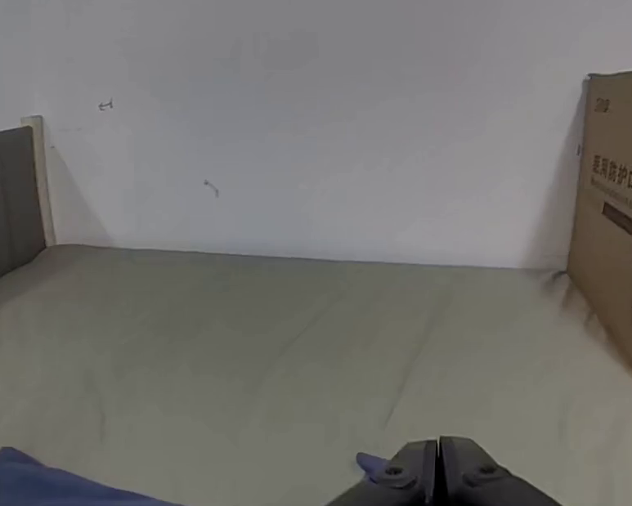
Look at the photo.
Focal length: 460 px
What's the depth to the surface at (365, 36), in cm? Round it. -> 101 centimetres
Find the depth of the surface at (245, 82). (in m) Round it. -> 1.11 metres
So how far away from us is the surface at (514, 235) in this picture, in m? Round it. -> 1.08 metres
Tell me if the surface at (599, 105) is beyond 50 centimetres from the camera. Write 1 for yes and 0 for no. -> 1
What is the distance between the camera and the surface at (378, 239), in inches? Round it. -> 46 inches
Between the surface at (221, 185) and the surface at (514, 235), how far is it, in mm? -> 762 millimetres
